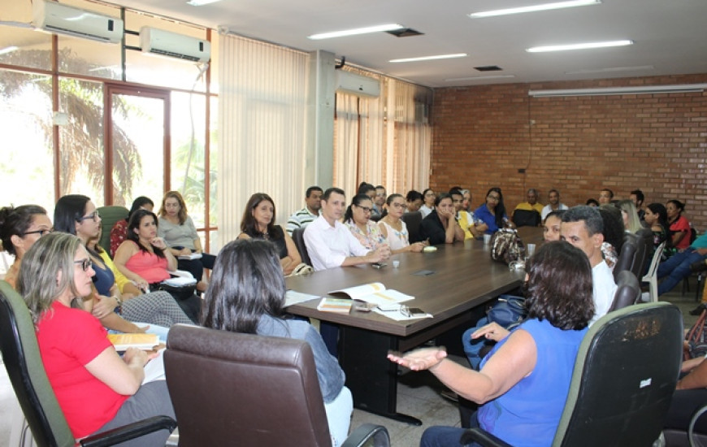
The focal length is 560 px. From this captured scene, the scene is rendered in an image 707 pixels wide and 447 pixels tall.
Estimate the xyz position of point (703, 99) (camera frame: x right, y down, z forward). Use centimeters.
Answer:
(568, -201, 911)

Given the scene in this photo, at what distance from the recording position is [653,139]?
375 inches

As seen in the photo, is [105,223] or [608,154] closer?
[105,223]

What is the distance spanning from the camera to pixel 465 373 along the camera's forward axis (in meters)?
1.63

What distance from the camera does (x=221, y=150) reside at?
6996 mm

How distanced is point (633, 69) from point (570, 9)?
4063 millimetres

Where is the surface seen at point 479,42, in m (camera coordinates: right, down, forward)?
(1.61, -2.31, 7.17)

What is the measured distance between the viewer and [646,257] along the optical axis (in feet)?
15.8

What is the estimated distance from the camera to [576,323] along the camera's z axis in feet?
6.11

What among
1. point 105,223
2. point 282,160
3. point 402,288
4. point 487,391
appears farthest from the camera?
point 282,160

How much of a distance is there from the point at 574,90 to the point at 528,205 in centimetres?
218

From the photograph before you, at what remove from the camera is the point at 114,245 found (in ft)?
15.8

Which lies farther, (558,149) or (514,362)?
(558,149)

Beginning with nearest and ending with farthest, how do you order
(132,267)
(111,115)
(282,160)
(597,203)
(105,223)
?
(132,267)
(105,223)
(111,115)
(282,160)
(597,203)

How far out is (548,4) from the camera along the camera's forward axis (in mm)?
5383

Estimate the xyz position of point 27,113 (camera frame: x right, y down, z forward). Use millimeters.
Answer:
(-3125, -1055, 5375)

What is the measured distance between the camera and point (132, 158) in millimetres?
6359

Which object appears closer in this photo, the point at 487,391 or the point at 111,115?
the point at 487,391

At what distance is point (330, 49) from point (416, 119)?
3.49m

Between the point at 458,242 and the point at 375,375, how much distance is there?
2975 mm

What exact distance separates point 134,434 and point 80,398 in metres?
0.31

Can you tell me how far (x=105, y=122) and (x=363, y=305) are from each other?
14.4 feet

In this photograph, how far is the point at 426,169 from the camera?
37.6 feet
